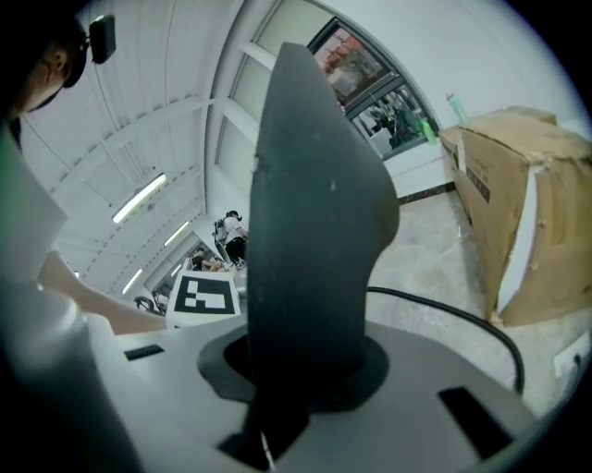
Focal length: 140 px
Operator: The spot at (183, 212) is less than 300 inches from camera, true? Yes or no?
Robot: Yes
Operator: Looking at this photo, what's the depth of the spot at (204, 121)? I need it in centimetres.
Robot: 164.2 centimetres
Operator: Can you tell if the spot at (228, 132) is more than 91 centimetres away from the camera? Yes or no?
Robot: Yes
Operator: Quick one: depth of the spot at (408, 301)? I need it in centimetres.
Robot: 64.0 centimetres
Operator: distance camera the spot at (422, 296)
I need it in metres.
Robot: 0.594 metres
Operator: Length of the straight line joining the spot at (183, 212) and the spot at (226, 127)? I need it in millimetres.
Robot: 3539 millimetres
